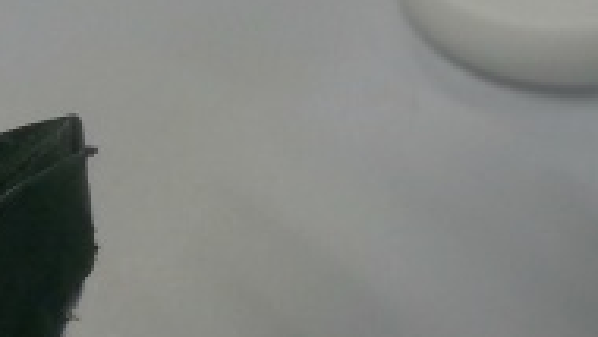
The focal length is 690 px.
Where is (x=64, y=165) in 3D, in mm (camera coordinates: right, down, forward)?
(-27, -1, 82)

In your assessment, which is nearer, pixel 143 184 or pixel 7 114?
pixel 143 184

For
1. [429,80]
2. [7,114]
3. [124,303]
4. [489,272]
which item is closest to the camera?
[489,272]

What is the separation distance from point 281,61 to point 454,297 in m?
0.108

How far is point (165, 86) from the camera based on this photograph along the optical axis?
0.817ft

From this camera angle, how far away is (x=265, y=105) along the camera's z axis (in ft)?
0.760

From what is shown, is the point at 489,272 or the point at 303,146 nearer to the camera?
the point at 489,272

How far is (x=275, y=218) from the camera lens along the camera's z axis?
20.3 centimetres

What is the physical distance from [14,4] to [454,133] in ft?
0.677

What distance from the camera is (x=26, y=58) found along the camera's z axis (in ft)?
0.910

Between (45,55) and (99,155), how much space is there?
67mm

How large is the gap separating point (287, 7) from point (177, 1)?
49mm

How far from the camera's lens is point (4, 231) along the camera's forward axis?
7.3 cm

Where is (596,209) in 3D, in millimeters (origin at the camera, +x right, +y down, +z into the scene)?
(80, 11, 180)

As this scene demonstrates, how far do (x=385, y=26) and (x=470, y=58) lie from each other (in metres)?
0.044

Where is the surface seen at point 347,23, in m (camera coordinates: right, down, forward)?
(0.018, -0.053, 0.247)

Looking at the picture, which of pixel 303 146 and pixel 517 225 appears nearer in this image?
pixel 517 225

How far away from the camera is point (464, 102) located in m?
0.213

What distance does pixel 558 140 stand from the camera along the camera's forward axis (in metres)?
0.196

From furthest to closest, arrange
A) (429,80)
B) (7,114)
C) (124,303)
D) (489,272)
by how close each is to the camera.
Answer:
1. (7,114)
2. (429,80)
3. (124,303)
4. (489,272)

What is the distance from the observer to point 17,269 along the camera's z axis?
0.075 meters

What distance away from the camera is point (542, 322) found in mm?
167
